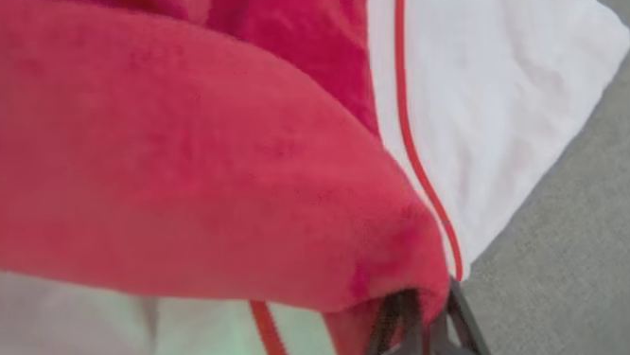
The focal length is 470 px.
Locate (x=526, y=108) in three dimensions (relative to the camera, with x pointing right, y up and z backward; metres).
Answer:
(0.081, 0.028, -0.171)

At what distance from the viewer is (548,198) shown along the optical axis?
173mm

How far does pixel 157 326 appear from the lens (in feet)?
0.51

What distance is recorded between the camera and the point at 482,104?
0.552 ft

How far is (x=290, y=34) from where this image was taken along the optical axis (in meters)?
0.16

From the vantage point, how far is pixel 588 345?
0.18m

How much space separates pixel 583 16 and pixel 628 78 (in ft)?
0.11

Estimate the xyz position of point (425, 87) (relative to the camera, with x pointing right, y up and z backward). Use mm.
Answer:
(40, 33, -169)

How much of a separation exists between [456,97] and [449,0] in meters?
0.04

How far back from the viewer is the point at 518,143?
0.17 meters

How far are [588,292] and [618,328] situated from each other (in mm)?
25

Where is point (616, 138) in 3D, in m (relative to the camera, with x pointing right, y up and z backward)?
(0.127, 0.018, -0.177)

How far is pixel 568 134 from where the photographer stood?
174mm

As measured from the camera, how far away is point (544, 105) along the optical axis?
0.17m

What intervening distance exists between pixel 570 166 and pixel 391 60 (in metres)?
0.09

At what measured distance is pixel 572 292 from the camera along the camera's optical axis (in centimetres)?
17.4

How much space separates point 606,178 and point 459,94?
0.251ft
